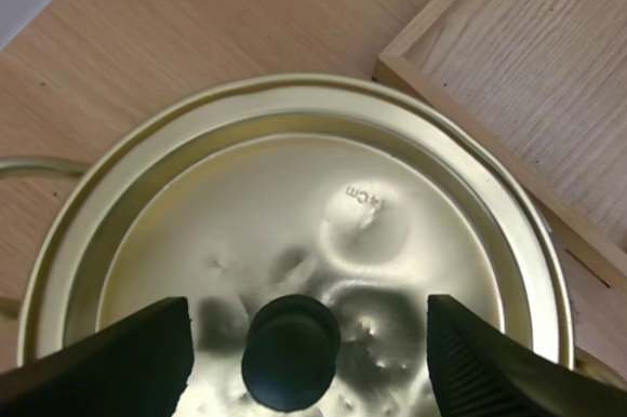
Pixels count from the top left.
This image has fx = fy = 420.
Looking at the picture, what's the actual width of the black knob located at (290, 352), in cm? 2.3 cm.
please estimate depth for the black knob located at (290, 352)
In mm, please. 101 mm.
